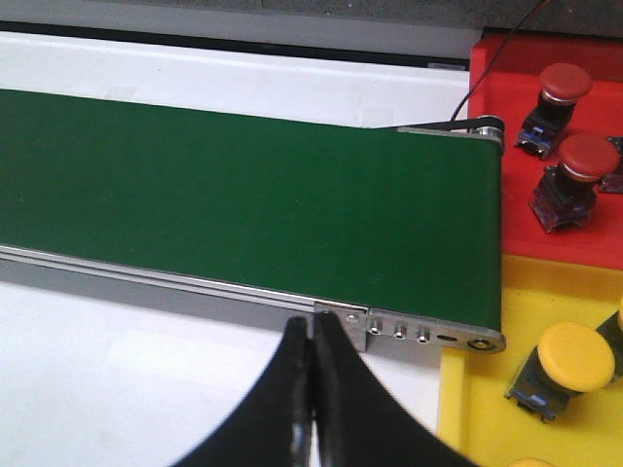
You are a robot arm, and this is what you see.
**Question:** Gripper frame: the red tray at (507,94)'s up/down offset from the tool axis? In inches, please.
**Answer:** up: 0.8

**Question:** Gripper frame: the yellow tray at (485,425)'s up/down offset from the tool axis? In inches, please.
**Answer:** down: 6.3

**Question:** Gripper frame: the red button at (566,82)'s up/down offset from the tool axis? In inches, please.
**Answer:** up: 1.6

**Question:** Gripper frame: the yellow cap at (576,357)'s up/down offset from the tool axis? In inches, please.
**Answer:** down: 3.4

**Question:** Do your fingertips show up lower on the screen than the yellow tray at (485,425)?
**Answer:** no

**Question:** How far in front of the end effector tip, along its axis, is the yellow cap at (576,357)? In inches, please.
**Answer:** 4.7

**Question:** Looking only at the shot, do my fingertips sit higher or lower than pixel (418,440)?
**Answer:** higher

